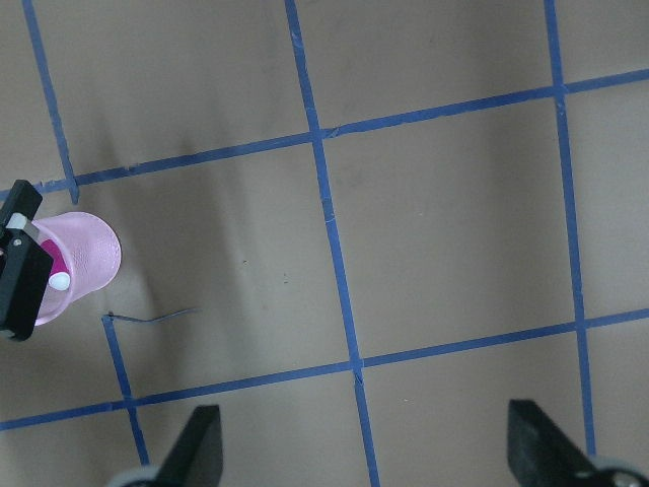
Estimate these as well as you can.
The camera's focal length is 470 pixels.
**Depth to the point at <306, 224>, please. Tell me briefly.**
Around 47.1 centimeters.

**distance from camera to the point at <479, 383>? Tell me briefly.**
50.0 centimeters, roughly.

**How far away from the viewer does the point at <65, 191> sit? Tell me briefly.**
I'd say 46.5 centimeters.

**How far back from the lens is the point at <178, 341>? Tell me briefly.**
Approximately 49.1 centimeters.

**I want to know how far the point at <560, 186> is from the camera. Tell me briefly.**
46.5 centimeters or so.

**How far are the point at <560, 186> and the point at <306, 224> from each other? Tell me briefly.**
Straight line: 25.3 centimeters.

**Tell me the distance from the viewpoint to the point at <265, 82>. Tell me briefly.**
The camera is 44.9 centimeters from the point at <265, 82>.

